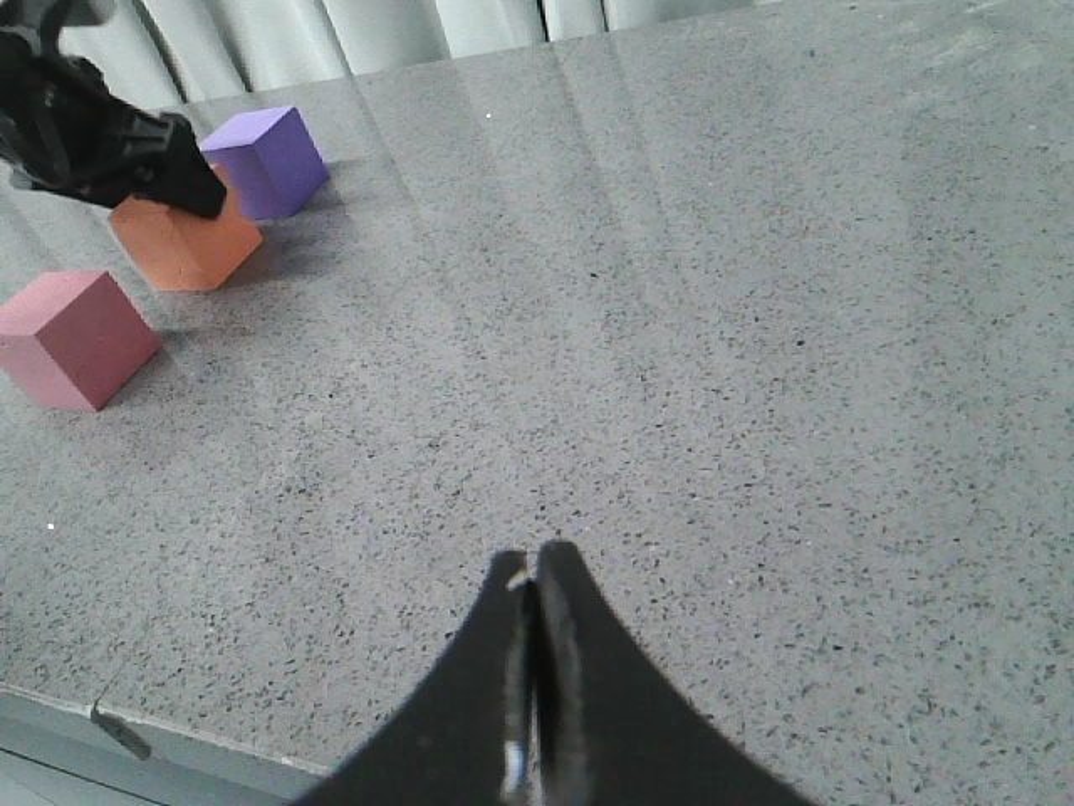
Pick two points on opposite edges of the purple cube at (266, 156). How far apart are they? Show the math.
Actual span ≈ 8.2 cm
Opposite edges: (239, 115), (300, 207)
Span in pixels = √((300 - 239)² + (207 - 115)²) = 110 px
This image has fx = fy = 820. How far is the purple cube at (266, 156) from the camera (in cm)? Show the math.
Depth = focal length × actual span / span in pixels = 820 × 8.2 / 110 = 61.1 cm
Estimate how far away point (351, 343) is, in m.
0.461
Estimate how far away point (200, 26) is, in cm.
86.3
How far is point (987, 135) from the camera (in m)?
0.435
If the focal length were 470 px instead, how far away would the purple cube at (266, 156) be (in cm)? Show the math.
Depth = focal length × actual span / span in pixels = 470 × 8.2 / 110 = 35.0 cm
